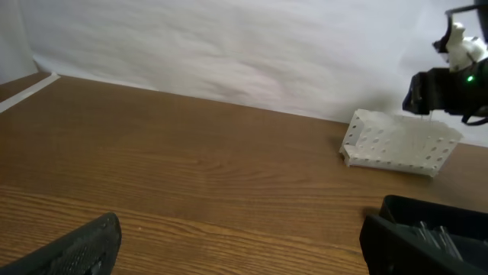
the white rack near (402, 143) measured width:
10.2 centimetres.
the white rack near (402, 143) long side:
18.6 centimetres.
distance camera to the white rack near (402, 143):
44.1 centimetres.
